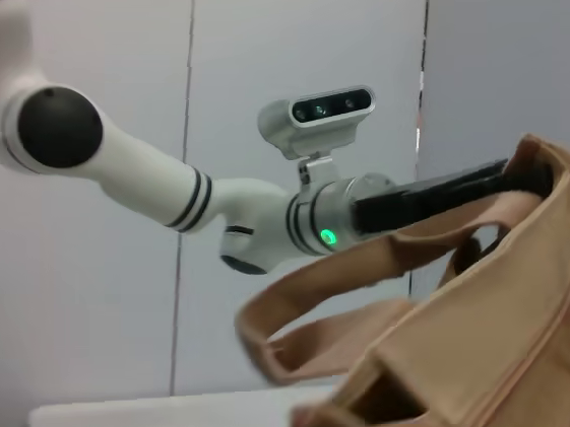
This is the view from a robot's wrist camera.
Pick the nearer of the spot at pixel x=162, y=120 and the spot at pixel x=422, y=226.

The spot at pixel x=422, y=226.

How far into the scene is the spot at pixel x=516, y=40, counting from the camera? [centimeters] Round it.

86 centimeters.

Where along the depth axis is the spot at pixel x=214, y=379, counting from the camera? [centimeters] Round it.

93 centimeters.

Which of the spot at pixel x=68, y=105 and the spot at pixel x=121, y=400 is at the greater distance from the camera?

The spot at pixel x=121, y=400.

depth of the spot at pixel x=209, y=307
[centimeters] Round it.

93 centimeters.

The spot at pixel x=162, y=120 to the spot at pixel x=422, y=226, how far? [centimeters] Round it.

67 centimeters.

